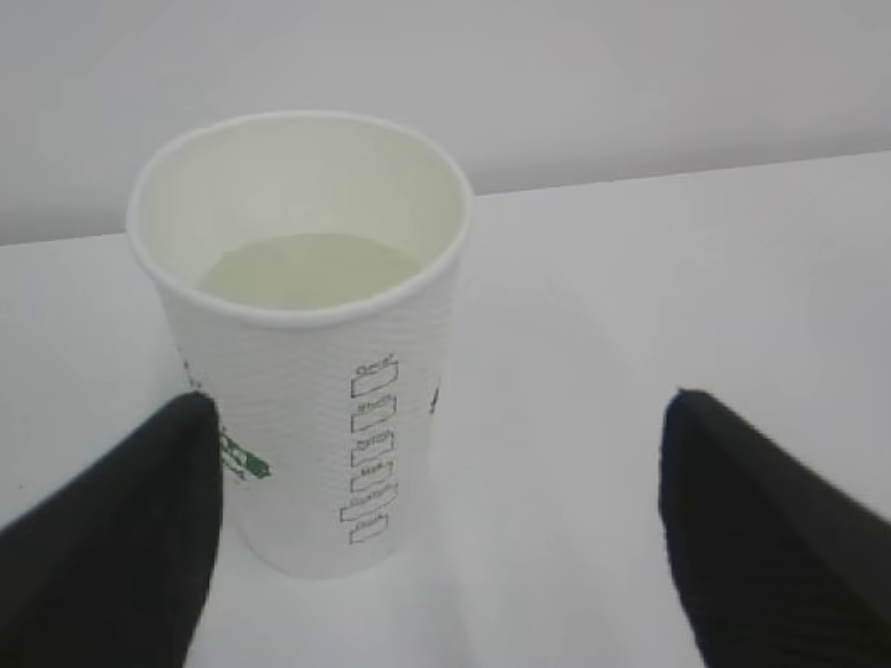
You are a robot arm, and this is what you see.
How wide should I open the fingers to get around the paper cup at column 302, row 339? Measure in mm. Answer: 67 mm
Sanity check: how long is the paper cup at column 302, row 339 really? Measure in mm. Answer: 124 mm
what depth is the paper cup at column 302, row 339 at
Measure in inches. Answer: 6.6 in
